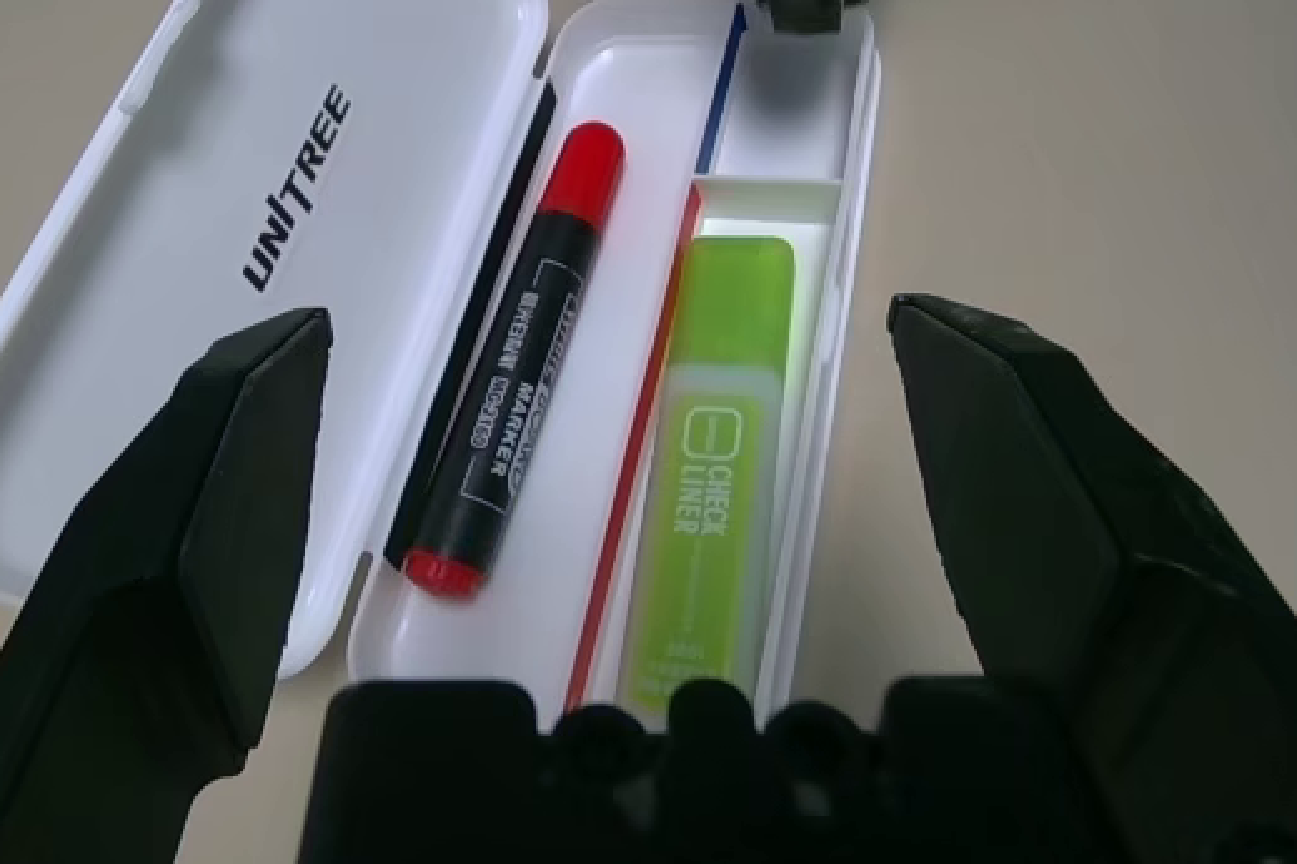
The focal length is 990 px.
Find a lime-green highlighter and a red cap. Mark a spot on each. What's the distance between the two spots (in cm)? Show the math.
Lime-green highlighter: pixel (697, 607), depth ~ 18.7 cm
Red cap: pixel (579, 189), depth ~ 24.8 cm
Gap across the image ~ 8.8 cm
Depth gap = 24.8 - 18.7 = 6.1 cm
Straight-line distance = sqrt(gap across the image**2 + depth gap**2) = sqrt(8.8**2 + 6.1**2) = 10.7 cm
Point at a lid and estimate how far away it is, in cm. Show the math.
Pixel: (314, 131)
Edges: (88, 145), (446, 347)
Size in pixels = sqrt((446 - 88)**2 + (347 - 145)**2) = 411 px
Real size ~ 8.9 cm
Distance from the camera = focal length * real size / size in pixels = 990 * 8.9 / 411 = 21.4 cm
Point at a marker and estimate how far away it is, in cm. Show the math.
Pixel: (497, 421)
Edges: (484, 347), (558, 372)
Size in pixels = sqrt((558 - 484)**2 + (372 - 347)**2) = 78 px
Real size ~ 1.8 cm
Distance from the camera = focal length * real size / size in pixels = 990 * 1.8 / 78 = 22.8 cm
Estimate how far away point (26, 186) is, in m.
0.327
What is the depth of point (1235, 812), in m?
0.069
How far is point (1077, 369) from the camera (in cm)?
9.6
